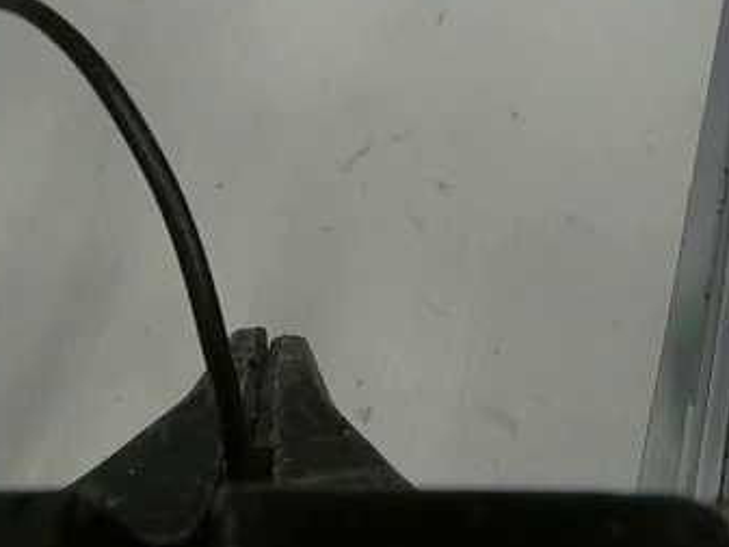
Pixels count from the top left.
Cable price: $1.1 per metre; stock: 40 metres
### Straight-line distance, the point at (35,74) to the point at (383,29)? Use centimetres. Return JSON.
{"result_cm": 14.7}

### Depth check: is the point at (580,1) in front of the point at (312,109) from the camera's point of view? Return JSON.
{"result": false}

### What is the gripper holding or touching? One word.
Cable

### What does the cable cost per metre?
$1.1 per metre

### Kindly provide the distance between the point at (466,362) and the metal rail at (719,273). Use centimetres. Return JSON.
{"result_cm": 13.4}

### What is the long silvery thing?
It is a metal rail or edge strip beside the pale surface.

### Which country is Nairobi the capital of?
Kenya

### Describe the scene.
A black gripper with its jaws close together reaches in from the bottom, above a pale, scuffed surface. A black cable curves from the upper left down to the jaws. A silvery metal strip runs along the right side.

